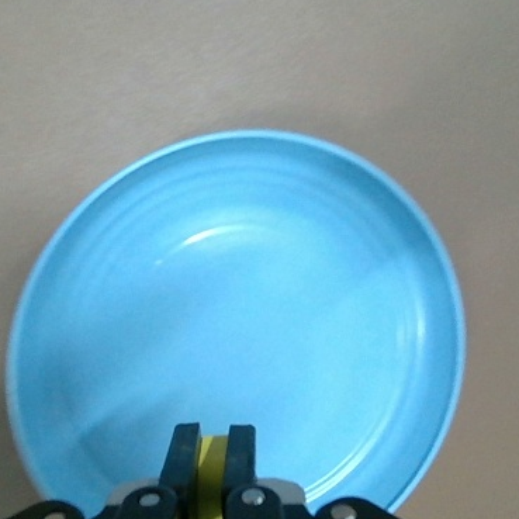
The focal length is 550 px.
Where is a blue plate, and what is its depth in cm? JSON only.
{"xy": [252, 279], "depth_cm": 24.5}
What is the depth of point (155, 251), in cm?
23.4
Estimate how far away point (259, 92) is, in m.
0.24
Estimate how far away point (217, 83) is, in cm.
23.6
